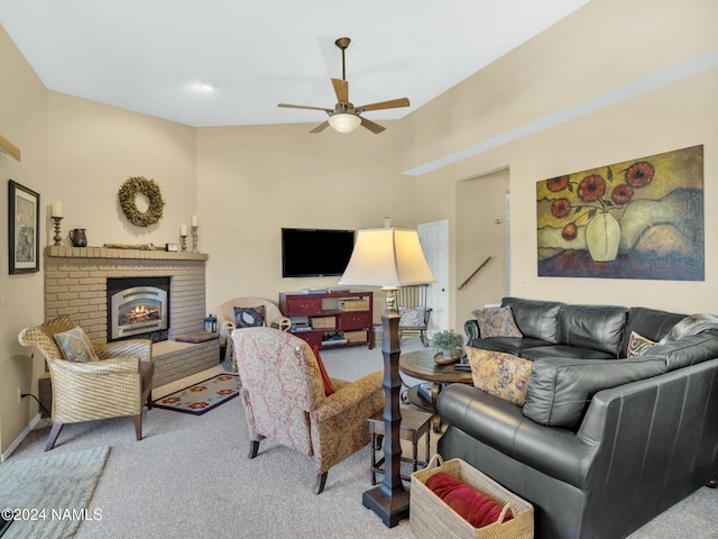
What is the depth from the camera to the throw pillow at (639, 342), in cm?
297.5
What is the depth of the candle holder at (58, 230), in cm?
384.0
